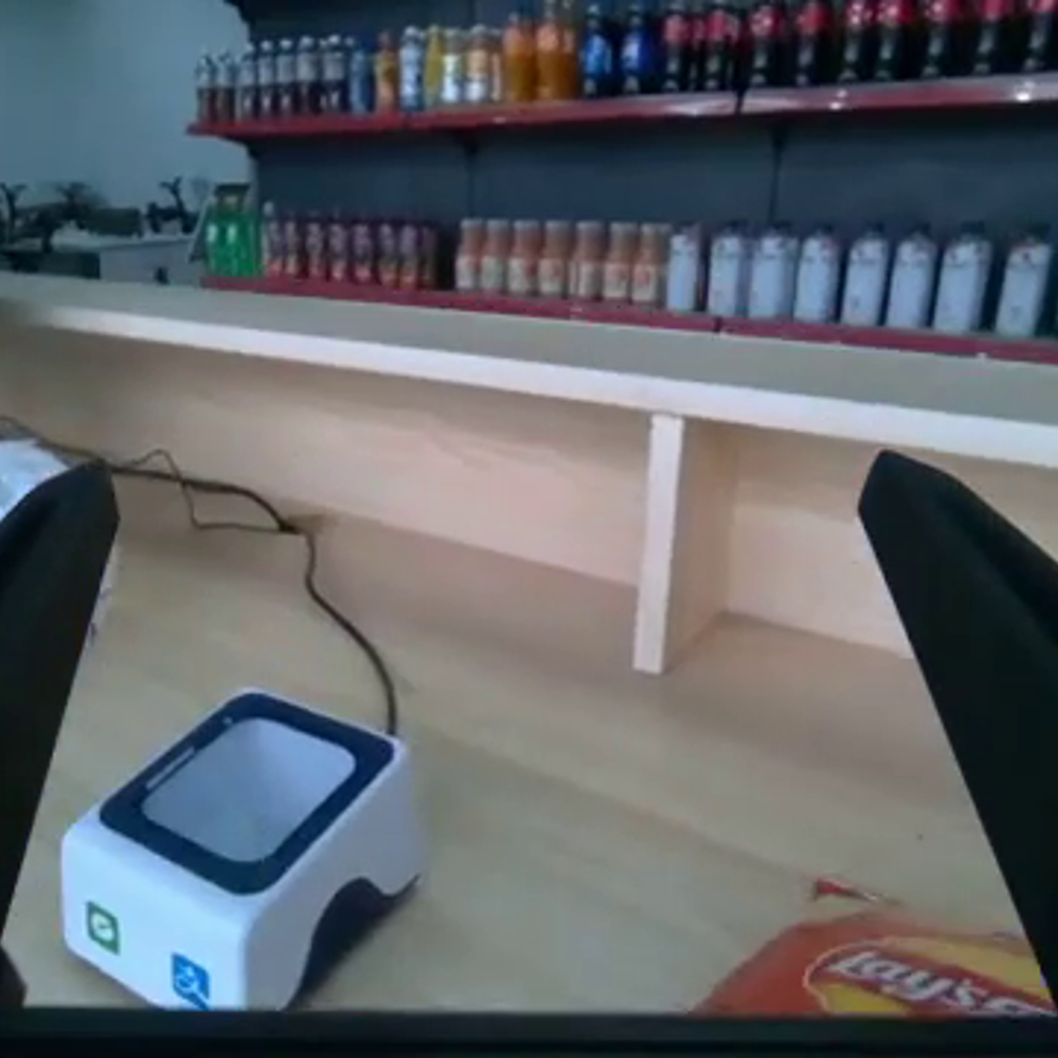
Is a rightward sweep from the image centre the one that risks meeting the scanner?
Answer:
No
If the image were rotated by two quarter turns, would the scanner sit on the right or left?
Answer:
Right
